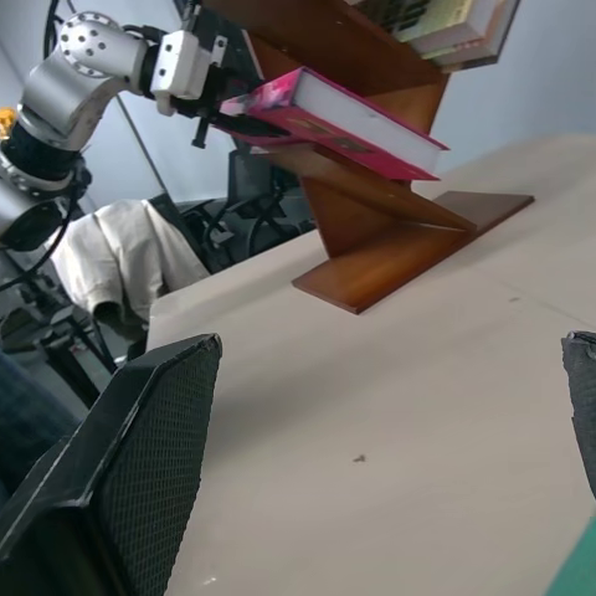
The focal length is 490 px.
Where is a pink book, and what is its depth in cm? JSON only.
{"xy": [299, 102], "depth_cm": 38.4}
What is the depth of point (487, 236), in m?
0.575
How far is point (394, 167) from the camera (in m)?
0.472
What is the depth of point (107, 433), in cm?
6.2
